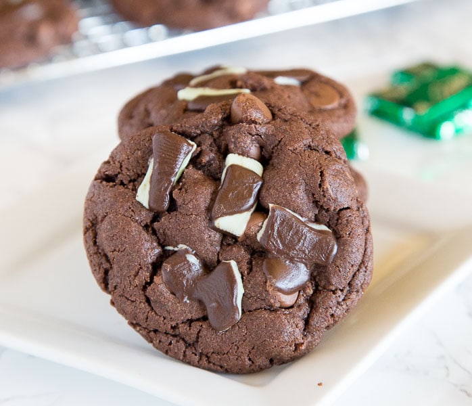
Prompt: What is the length of the melted chocolate chunk at 167,166 at its widest or tallest, whichever is longer in centimeters? Digits only.
Response: 2.1

Prompt: How wide is the chocolate cookie at 230,235 from the gripper's point of view in centimeters? Digits only.
Response: 8.0

Prompt: Straight-line distance, the chocolate cookie at 230,235 to the melted chocolate chunk at 167,166 in centimeters? Digits only.
Response: 2.5

